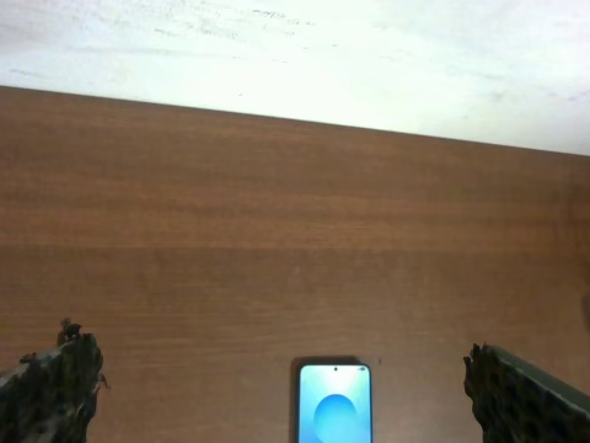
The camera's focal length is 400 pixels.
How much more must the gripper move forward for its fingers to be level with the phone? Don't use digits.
twenty centimetres
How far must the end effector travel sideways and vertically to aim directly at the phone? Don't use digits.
right four centimetres and down twenty-four centimetres
